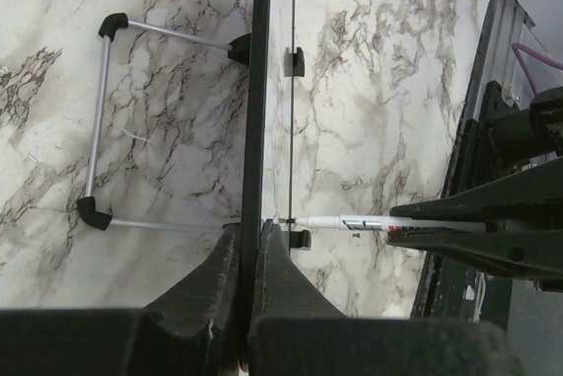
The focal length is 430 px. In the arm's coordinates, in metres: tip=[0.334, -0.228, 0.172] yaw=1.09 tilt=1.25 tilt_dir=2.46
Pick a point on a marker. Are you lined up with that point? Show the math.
Marker: pixel (345, 222)
Spot straight below the gripper: (132, 276)
Offset right in the picture ~ 0.113 m
Offset up in the picture ~ 0.033 m
Picture right, in the arm's axes = (cos(yaw), sin(yaw)) = (cos(1.09), sin(1.09)) = (0.462, 0.887)
Picture up, in the arm's axes = (-sin(yaw), cos(yaw)) = (-0.887, 0.462)
Move = offset right * picture right + offset up * picture up = 0.113 * (0.462, 0.887) + 0.033 * (-0.887, 0.462) = (0.023, 0.115) m
Goal = tip + move = (0.334, -0.228) + (0.023, 0.115) = (0.357, -0.113) m
Distance to move = sqrt(0.023**2 + 0.115**2) = 0.117 m
Lined up (within 0.02 m)? 0.117 >= 0.02, so no
